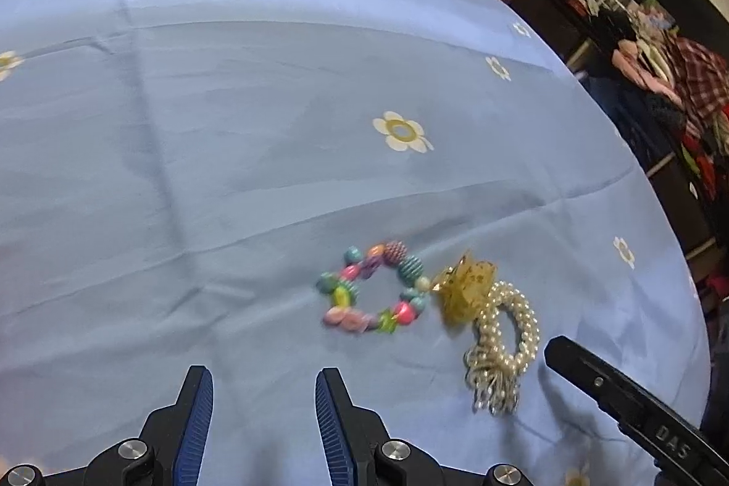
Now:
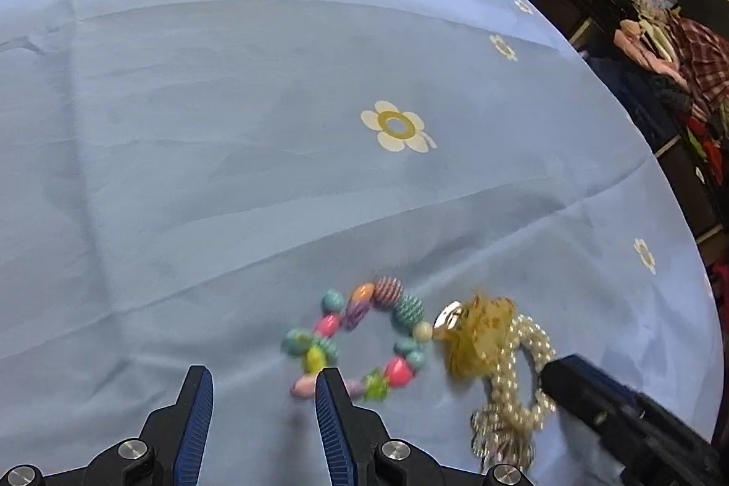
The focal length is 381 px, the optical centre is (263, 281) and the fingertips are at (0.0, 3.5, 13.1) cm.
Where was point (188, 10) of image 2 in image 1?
[230, 27]
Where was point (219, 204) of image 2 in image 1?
[266, 180]
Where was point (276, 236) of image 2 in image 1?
[310, 206]
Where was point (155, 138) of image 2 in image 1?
[214, 129]
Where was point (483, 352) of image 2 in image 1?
[470, 298]
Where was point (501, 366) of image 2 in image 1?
[486, 316]
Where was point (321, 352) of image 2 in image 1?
[345, 290]
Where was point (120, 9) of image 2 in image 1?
[172, 22]
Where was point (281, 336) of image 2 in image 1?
[315, 278]
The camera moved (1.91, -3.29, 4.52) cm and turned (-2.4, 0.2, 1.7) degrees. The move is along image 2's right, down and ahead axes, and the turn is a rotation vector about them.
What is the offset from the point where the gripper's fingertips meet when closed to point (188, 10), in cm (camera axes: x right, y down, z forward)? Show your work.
Match in image 1: (230, 27)
Lens distortion: too large to triangulate
Depth by eye ~ 22.4 cm
Right of the camera ~ -5.5 cm
Down from the camera ~ -19.9 cm
From the fingertips = (right, down, depth) - fingertips = (-5.5, -19.9, 22.4) - (0.0, 3.5, 13.1) = (-5.5, -23.4, 9.3) cm
If I closed now, would that point be between the fingertips? no
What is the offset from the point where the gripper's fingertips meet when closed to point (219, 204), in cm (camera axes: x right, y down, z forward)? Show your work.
Match in image 1: (266, 180)
Lens distortion: small
Corrected for the turn = (266, 180) rotated by (2.4, -0.2, -1.7) degrees = (261, 163)
Disparity in x = 261 - 219 = 42 px
Pixels from centre = 261 - 263 = -2 px
Depth = (focal length * move right - pixels from centre * move ahead) / disparity = (381 * 1.91 - (-2) * 4.52) / 42 = (727.71 - (-9.04)) / 42 = 736.75 / 42 = 17.5 cm
Right of the camera = (x - centre x) * depth / focal length = (219 - 263) * 17.5 / 381 = -2.0 cm
Down from the camera = (y - centre y) * depth / focal length = (204 - 281) * 17.5 / 381 = -3.5 cm
From the fingertips = (right, down, depth) - fingertips = (-2.0, -3.5, 17.5) - (0.0, 3.5, 13.1) = (-2.0, -7.0, 4.4) cm
If I closed now, would that point be between the fingertips? no
